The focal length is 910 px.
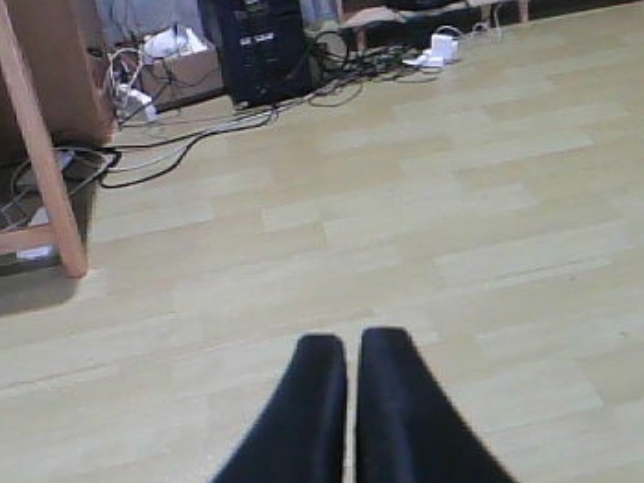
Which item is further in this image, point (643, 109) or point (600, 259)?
point (643, 109)

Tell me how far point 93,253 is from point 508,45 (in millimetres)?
1566

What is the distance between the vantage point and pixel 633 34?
2892 millimetres

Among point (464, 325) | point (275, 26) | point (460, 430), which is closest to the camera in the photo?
point (460, 430)

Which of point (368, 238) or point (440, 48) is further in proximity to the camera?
point (440, 48)

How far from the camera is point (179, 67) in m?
2.816

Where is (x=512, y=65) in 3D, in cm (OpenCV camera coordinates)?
(59.5, -55.1, 280.7)

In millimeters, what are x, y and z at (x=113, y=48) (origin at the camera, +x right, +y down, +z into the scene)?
(-691, -639, 3008)

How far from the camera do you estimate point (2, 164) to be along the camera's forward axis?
2.635m

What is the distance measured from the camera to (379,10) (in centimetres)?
311.5

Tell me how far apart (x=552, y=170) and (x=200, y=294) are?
2.900ft

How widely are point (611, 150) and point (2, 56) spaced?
1.407 metres

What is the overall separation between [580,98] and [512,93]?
19.9cm

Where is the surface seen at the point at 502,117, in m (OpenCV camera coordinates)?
(0.496, -0.341, 2.473)

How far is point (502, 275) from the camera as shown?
5.922ft

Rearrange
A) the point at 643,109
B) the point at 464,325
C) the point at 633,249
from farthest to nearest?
the point at 643,109 > the point at 633,249 > the point at 464,325

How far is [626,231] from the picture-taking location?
1.877 meters

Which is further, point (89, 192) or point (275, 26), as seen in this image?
point (275, 26)

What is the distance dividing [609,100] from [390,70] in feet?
2.412

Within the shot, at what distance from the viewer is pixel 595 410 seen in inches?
56.81

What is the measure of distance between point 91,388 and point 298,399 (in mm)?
1657

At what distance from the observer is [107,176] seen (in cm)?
250.4

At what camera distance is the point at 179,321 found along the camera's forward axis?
183.4cm
